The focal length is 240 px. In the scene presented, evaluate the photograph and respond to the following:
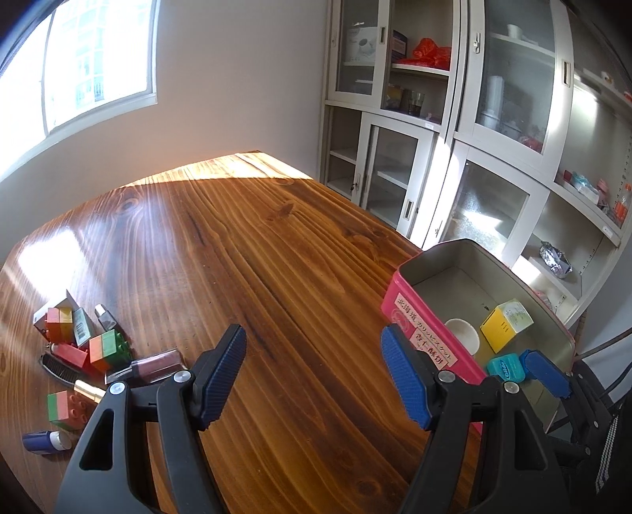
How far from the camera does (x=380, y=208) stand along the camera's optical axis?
1.331 m

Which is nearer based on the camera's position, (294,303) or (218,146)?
(294,303)

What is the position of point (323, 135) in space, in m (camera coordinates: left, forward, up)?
(-0.073, 1.404, 0.828)

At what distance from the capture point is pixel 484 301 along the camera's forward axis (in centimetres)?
28.6

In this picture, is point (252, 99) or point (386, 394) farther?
point (252, 99)

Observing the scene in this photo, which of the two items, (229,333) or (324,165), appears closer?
(229,333)

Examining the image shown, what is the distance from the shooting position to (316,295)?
28.6 cm

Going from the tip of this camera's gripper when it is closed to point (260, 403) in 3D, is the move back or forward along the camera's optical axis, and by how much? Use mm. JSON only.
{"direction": "forward", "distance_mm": 54}

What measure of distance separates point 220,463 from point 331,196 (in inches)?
19.00

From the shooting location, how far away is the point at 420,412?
65 mm

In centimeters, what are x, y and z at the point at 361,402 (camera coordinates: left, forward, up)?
(-4.4, 19.0, -12.4)

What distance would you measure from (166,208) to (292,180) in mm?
292

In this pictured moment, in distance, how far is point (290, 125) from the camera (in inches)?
50.30

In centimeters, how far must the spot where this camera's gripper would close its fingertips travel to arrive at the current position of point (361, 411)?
11.7

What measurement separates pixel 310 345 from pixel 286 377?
4.2 cm

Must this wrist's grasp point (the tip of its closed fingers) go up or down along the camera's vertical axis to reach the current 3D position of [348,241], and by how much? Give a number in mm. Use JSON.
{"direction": "up", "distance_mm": 70}

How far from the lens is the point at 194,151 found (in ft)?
3.480

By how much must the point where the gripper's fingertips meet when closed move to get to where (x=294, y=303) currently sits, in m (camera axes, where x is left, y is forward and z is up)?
(0.019, 0.144, -0.010)

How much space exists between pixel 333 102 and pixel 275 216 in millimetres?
1182

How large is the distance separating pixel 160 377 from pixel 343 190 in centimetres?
151.1

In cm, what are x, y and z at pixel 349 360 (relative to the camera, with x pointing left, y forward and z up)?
(-3.7, 22.4, -9.4)

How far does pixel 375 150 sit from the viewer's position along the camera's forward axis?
115.1cm

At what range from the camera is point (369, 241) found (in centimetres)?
37.7

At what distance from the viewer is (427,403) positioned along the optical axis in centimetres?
6.4

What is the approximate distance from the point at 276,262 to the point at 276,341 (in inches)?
4.75

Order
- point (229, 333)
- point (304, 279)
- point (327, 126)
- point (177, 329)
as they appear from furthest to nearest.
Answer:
1. point (327, 126)
2. point (304, 279)
3. point (177, 329)
4. point (229, 333)

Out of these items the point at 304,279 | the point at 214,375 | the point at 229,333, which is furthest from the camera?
the point at 304,279
